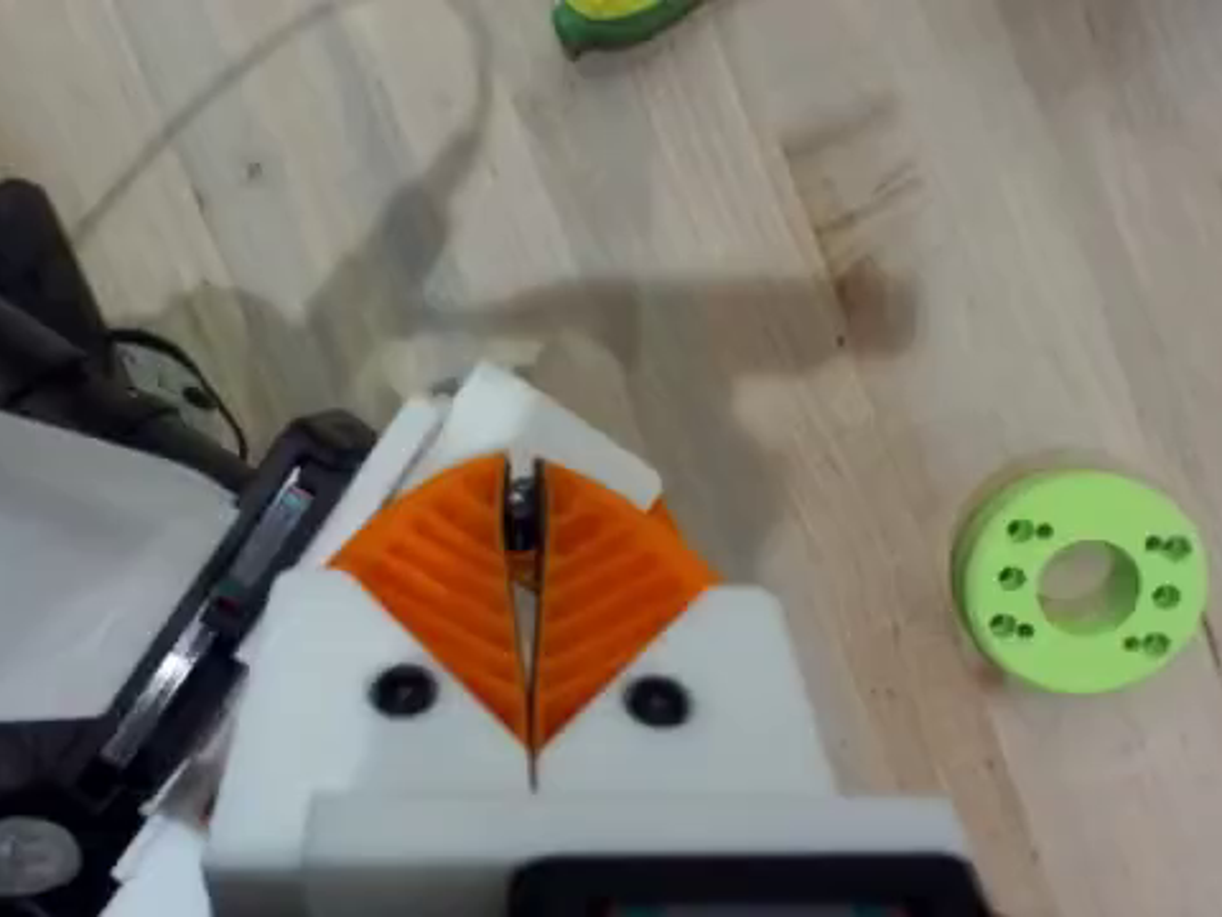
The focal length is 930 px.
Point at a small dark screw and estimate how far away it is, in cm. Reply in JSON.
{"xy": [406, 686], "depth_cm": 12.2}
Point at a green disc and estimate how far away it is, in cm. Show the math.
Location: (1083, 645)
Edges: (1079, 469), (1079, 691)
Size in pixels = 691 - 469 = 222 px
Physical size ~ 8.9 cm
Depth = focal length * physical size / size in pixels = 930 * 8.9 / 222 = 37.3 cm
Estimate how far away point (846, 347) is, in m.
0.376
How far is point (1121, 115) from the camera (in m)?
0.356
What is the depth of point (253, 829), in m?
0.102
